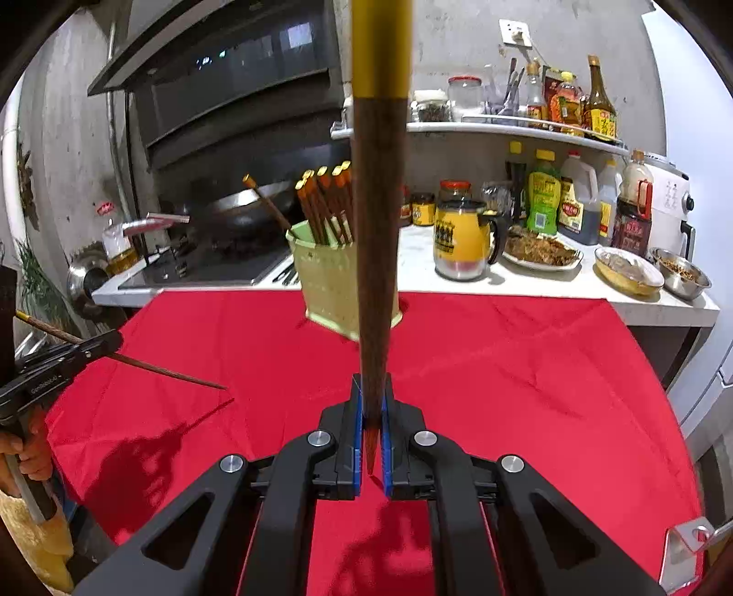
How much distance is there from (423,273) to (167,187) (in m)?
1.143

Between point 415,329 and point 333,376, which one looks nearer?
point 333,376

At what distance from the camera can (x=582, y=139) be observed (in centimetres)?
44.2

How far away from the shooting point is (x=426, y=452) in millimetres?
71

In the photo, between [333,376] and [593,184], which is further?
[593,184]

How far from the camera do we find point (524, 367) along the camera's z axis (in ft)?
0.949

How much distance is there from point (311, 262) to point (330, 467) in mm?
308

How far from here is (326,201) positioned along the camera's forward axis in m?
0.241

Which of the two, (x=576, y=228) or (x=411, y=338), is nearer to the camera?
(x=411, y=338)

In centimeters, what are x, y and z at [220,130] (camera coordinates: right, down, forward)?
(-50.9, -62.1, 71.2)

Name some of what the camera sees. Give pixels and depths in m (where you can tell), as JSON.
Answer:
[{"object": "yellow mug", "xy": [461, 239], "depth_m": 0.427}, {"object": "white counter", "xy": [664, 307]}, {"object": "pale green utensil holder", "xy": [330, 280], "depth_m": 0.345}]

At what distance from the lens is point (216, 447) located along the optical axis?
0.785ft

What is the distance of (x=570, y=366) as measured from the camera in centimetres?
27.4

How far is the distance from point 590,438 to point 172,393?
0.500 meters

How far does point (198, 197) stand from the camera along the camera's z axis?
2.957 feet

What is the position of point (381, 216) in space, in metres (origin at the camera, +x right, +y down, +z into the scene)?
(0.002, -0.015, 0.041)

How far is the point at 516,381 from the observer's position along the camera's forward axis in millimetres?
275

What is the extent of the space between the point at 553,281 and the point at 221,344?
583mm
